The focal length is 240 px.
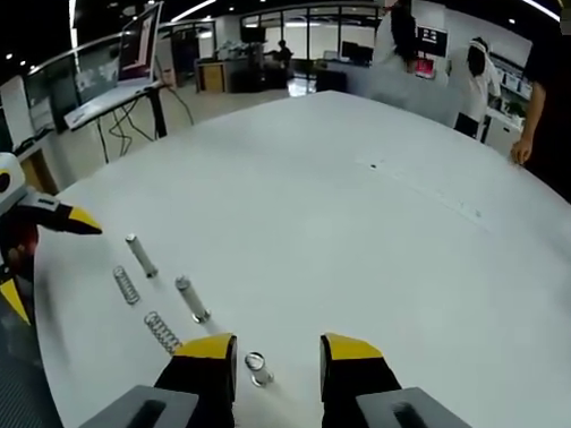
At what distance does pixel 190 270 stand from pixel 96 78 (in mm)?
5227

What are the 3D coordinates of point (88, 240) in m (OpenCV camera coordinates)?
(-0.300, 0.034, 0.277)

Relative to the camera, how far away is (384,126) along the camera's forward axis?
0.661 meters

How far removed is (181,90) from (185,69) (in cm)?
49.1

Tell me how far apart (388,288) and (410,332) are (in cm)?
5.5

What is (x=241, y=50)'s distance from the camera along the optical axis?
3819 mm

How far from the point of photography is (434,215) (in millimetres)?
327

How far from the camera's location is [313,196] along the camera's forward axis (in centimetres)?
35.6

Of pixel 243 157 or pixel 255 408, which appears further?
pixel 243 157

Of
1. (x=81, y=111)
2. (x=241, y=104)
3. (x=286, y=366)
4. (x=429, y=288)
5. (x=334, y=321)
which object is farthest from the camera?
(x=241, y=104)

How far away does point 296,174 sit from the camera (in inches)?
15.89

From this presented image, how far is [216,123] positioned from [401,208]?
54.6 centimetres

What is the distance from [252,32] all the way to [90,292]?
4968 millimetres

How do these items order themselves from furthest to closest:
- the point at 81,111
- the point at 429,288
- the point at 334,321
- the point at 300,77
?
the point at 300,77, the point at 81,111, the point at 429,288, the point at 334,321

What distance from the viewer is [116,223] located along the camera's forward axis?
1.008ft

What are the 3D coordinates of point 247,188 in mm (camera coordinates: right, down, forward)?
(-59, -40, 371)

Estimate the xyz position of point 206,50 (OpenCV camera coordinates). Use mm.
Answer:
(-1618, -3624, 4161)

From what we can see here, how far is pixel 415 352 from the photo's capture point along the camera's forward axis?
0.169 m

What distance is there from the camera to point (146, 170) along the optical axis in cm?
43.7

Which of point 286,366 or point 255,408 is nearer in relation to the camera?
point 255,408

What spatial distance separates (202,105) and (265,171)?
3.715 meters

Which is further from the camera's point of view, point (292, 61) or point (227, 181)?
point (292, 61)

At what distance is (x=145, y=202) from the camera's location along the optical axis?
0.349m
